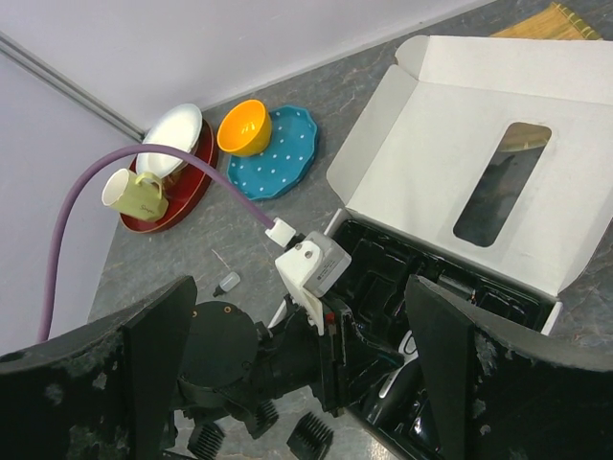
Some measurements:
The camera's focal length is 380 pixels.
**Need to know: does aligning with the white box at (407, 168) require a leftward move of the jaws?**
no

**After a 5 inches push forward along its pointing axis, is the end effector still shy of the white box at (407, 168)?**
yes

